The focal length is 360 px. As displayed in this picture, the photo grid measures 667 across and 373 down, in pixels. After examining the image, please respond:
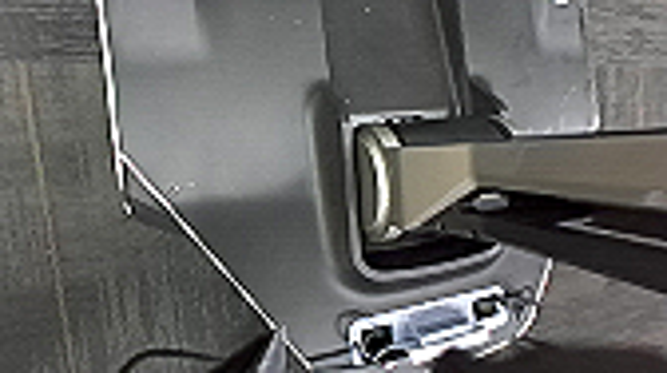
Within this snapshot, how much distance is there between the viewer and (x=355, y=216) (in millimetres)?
376

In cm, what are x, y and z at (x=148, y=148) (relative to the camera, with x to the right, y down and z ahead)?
(-17.9, -4.7, 35.2)

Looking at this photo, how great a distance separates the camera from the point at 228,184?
37.2cm

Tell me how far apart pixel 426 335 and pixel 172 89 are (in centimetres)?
38.7

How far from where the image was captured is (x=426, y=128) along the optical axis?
0.367m

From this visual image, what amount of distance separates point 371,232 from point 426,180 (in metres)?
0.097

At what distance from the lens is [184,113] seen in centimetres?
36.2

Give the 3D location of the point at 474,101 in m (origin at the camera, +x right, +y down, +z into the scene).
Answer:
(0.190, -0.124, 0.463)

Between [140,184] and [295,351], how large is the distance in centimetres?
24.1

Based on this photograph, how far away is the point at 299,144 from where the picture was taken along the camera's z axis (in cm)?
39.5

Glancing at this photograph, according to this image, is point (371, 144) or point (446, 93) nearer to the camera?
point (371, 144)

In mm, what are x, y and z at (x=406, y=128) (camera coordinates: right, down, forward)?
(80, -69, 365)

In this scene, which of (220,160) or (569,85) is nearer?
(220,160)

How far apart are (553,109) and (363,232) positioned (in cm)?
35.4

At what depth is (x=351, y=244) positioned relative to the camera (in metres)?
0.384

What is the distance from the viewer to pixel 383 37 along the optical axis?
46.5cm

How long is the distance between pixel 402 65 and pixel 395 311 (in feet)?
1.031

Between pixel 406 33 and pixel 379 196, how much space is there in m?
0.261

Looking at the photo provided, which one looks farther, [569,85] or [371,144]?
[569,85]

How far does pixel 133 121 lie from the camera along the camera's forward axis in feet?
1.144

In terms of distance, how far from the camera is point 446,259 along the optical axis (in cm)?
42.7
